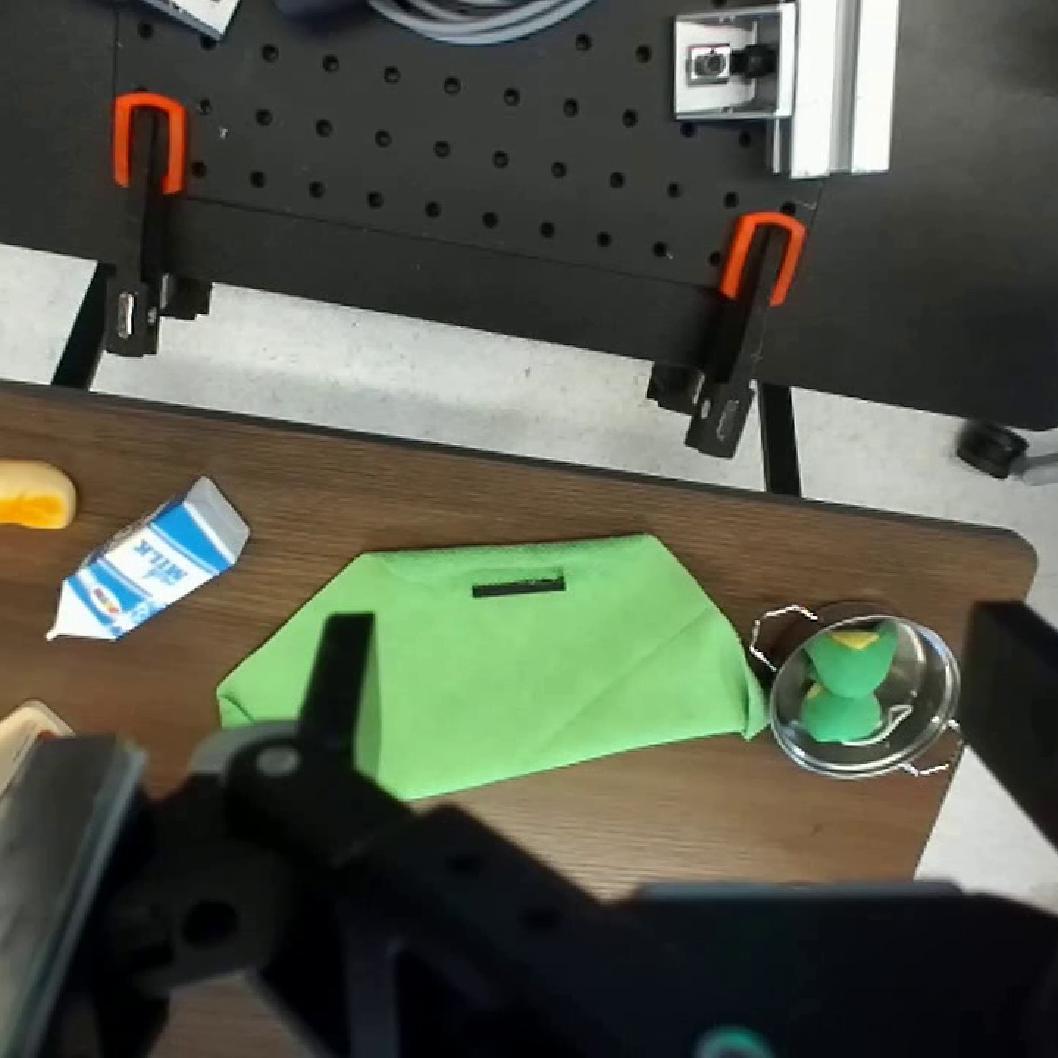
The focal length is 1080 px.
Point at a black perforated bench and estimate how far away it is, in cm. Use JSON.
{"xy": [434, 278], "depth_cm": 49.7}
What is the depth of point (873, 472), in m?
1.285
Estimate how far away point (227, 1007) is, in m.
0.675
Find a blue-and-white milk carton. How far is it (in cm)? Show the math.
Pixel: (153, 563)
Edges: (47, 637), (234, 510)
Span in the image = sqrt((234 - 47)**2 + (637 - 510)**2) = 226 px
Actual span ~ 11.5 cm
Distance from the camera = focal length * actual span / span in the image = 1080 * 11.5 / 226 = 55.0 cm
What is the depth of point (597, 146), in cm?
47.6
